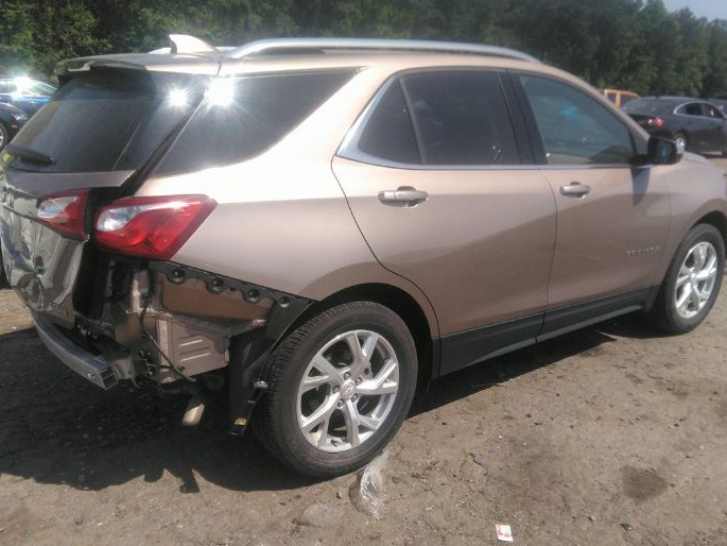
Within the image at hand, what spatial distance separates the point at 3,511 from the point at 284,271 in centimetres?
158

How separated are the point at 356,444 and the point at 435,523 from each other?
523 mm

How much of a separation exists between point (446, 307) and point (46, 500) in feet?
6.51

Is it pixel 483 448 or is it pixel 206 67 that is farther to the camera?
pixel 483 448

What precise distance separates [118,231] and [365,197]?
39.9 inches

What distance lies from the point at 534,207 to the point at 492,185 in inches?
12.1

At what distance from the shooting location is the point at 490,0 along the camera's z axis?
4794 centimetres

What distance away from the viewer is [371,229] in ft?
9.94

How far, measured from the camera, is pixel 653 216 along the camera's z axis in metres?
4.44

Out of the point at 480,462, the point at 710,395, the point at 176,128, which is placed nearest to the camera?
the point at 176,128

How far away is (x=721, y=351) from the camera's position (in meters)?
4.83

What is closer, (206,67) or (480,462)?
(206,67)

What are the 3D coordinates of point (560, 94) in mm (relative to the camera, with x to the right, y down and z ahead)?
(1137, -1029, 4099)

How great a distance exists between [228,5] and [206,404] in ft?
131

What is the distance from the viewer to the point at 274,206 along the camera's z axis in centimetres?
277

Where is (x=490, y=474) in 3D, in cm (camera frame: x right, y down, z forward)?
(60, 94, 330)

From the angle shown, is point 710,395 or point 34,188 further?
point 710,395

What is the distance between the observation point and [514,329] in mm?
3809

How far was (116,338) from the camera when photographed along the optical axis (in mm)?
2734

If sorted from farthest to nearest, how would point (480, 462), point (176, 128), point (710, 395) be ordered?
point (710, 395) → point (480, 462) → point (176, 128)

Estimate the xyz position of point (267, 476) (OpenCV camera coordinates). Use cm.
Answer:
(-44, 94, 326)

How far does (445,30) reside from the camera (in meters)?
47.2

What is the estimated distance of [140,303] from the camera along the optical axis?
8.62 ft
